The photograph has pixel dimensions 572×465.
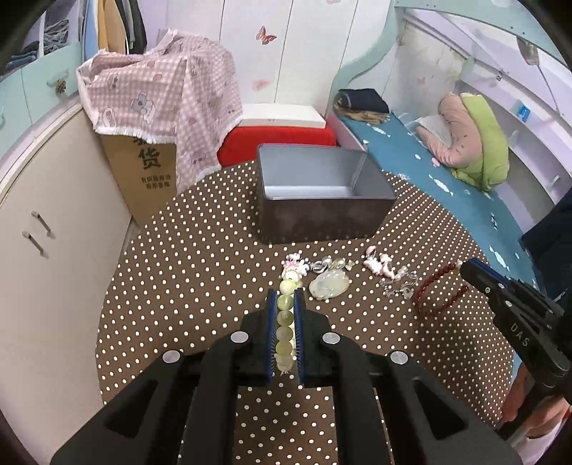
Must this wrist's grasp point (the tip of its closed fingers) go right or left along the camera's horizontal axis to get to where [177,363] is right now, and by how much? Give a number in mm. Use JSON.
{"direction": "left", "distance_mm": 38}

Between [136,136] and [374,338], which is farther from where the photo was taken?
[136,136]

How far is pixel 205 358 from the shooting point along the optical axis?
0.066m

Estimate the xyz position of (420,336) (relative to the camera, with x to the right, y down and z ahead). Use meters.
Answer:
(0.148, 0.107, 0.196)

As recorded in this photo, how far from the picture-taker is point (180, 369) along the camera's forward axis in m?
0.061

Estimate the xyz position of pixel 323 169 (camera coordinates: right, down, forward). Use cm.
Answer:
(5.0, -9.6, 28.9)

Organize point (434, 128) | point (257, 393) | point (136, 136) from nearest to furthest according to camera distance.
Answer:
point (257, 393), point (136, 136), point (434, 128)

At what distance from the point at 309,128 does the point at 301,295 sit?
4.319ft

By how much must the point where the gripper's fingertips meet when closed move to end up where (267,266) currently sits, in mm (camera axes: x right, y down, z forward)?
(-20, -8, 98)

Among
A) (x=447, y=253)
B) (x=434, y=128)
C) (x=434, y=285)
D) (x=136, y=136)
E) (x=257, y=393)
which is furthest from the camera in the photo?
(x=434, y=128)

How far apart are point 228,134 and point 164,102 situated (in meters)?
0.597

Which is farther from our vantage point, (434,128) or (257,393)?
(434,128)

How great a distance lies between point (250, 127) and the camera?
1147mm

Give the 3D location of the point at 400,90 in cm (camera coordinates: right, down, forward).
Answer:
(90.0, -118.9, 128.8)

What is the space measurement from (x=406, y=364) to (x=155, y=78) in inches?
33.56

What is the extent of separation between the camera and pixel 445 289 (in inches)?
9.29

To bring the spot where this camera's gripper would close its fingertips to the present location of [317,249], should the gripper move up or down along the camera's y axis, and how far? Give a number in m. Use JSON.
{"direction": "up", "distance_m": 0.024}

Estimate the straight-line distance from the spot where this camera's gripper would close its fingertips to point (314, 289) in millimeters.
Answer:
86

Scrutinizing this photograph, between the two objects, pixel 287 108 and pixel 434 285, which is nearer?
pixel 434 285

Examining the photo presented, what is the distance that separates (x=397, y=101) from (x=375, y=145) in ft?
2.652

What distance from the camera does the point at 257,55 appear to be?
3.385ft

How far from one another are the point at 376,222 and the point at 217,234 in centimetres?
18.6

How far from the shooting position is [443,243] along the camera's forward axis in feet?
0.942

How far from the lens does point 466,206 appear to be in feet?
2.933

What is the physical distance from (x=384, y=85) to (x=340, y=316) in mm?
1778

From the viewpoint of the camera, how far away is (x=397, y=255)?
0.259 m

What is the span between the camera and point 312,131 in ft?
3.971
